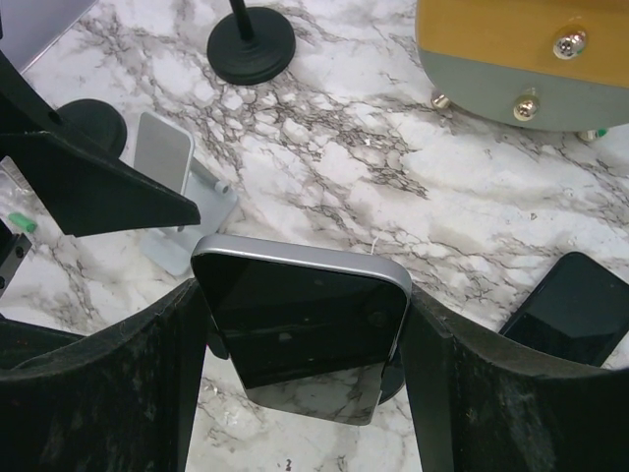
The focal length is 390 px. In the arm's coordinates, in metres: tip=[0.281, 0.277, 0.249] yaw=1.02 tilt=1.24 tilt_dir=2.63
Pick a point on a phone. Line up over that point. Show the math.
Phone: at (309, 319)
Going straight down, the gripper lands at: (302, 289)
Offset right in the image ≈ 0.004 m
Offset up in the image ≈ -0.013 m
Image right, in the arm's axes = (cos(yaw), sin(yaw)) = (cos(1.02), sin(1.02)) = (0.523, 0.852)
Image up, in the arm's axes = (-sin(yaw), cos(yaw)) = (-0.852, 0.523)
Move = offset right * image right + offset up * image up = 0.004 * (0.523, 0.852) + (-0.013) * (-0.852, 0.523) = (0.013, -0.003) m
Goal = tip + move = (0.281, 0.277) + (0.013, -0.003) = (0.294, 0.274) m
Length of the move = sqrt(0.013^2 + (-0.003)^2) = 0.013 m
Already lined up (within 0.02 m)? 0.013 < 0.02, so yes
